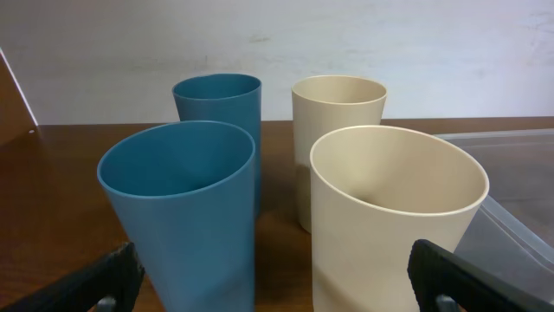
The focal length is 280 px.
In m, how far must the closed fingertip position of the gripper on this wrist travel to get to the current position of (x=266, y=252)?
0.226

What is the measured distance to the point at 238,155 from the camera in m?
0.189

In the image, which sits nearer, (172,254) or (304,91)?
(172,254)

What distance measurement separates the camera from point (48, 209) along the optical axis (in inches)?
15.01

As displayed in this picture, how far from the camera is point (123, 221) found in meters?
0.144

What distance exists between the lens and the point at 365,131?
19.1 cm

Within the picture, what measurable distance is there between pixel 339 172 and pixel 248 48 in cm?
43.3

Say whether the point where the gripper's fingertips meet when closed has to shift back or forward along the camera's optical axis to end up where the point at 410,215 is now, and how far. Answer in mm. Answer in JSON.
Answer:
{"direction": "forward", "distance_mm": 17}

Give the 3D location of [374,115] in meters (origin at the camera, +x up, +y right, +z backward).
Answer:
(0.035, 0.082, -0.239)

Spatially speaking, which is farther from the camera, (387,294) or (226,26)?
(226,26)

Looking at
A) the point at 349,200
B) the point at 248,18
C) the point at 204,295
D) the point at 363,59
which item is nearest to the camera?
the point at 349,200

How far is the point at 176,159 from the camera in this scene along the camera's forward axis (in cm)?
20.4

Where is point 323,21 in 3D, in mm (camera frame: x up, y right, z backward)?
(255, 86, -527)

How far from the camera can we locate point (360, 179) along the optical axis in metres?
0.209

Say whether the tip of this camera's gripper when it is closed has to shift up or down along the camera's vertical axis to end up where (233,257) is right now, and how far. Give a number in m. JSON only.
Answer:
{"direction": "down", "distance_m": 0.027}

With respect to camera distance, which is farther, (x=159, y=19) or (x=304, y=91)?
(x=159, y=19)

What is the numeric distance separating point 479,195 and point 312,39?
1.581 ft

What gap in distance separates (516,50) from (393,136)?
1.865 feet

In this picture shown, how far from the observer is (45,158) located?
1.658 ft

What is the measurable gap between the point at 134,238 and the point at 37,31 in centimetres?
63.0

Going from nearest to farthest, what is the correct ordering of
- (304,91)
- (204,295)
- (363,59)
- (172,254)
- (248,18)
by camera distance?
(172,254) < (204,295) < (304,91) < (248,18) < (363,59)

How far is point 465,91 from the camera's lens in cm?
59.1

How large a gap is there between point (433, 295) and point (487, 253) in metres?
0.199

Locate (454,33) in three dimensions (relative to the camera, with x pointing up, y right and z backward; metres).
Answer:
(0.237, 0.340, -0.534)

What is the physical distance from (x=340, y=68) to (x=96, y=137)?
522mm

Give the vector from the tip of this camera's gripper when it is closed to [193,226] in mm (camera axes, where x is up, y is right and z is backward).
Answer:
(-1, -41, -45)

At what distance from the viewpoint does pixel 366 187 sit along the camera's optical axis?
21.2cm
